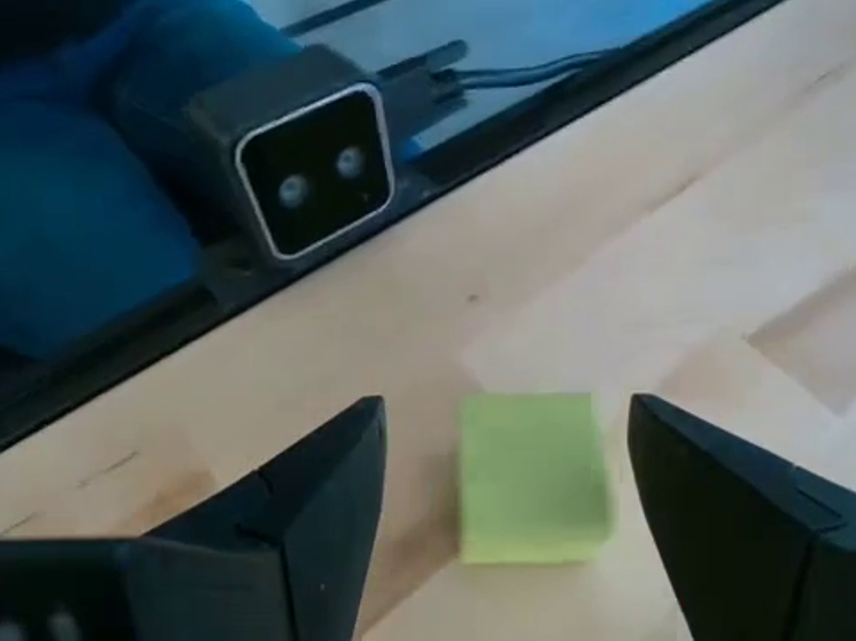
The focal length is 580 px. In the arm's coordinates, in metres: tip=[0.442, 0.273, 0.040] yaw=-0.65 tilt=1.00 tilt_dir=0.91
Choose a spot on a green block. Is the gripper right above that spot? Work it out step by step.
Green block: at (538, 514)
Going straight down, the gripper lands at: (505, 457)
Error right in the picture ≈ 0.005 m
Error up in the picture ≈ -0.012 m
Picture right, in the arm's axes = (cos(yaw), sin(yaw)) = (cos(-0.65), sin(-0.65)) = (0.796, -0.605)
Picture up, in the arm's axes = (-sin(yaw), cos(yaw)) = (0.605, 0.796)
Move = error right × picture right + error up × picture up = 0.005 × (0.796, -0.605) + (-0.012) × (0.605, 0.796) = (-0.003, -0.013) m
Goal = tip + move = (0.442, 0.273) + (-0.003, -0.013) = (0.439, 0.260) m
Distance to move = √((-0.003)² + (-0.013)²) = 0.013 m
Lined up (within 0.02 m)? 0.013 < 0.02, so yes
